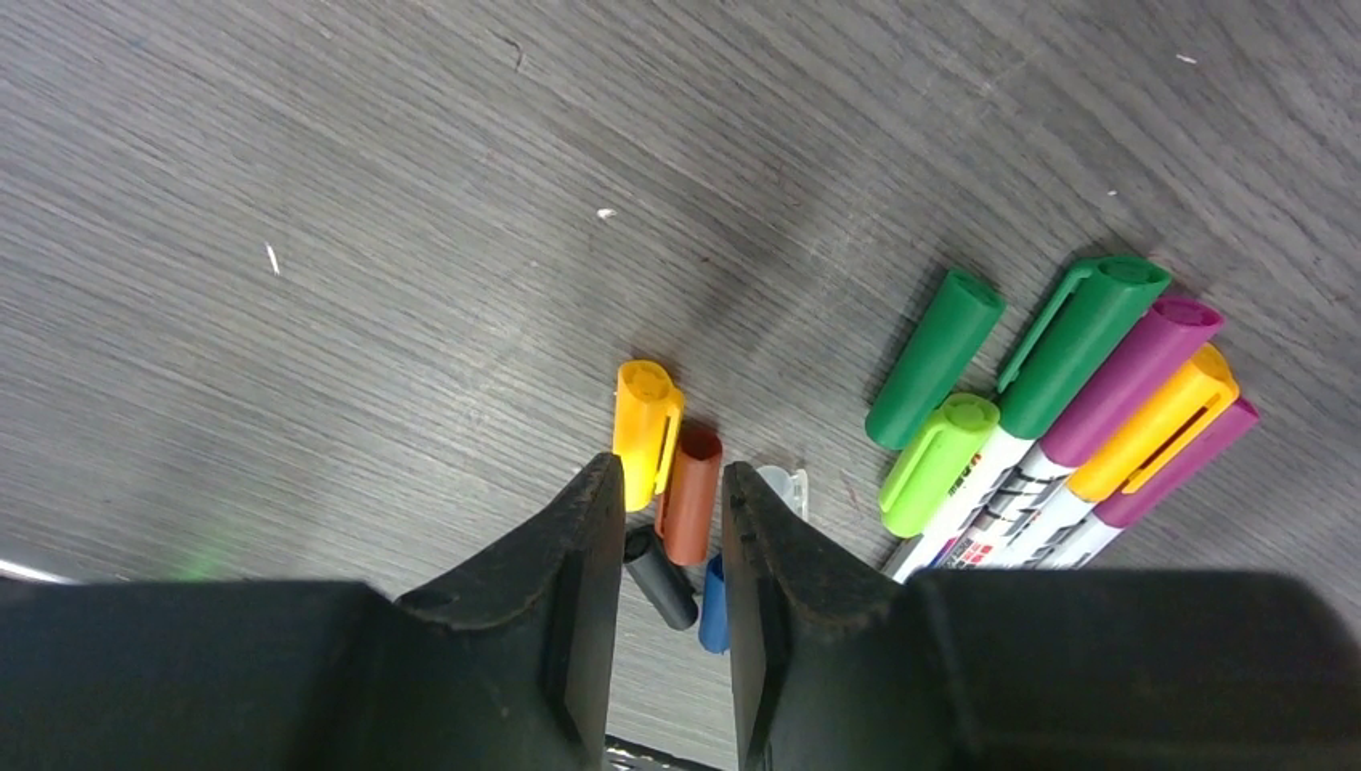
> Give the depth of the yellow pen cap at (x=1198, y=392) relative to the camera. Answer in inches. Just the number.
5.2
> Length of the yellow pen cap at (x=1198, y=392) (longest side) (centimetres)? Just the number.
3.9
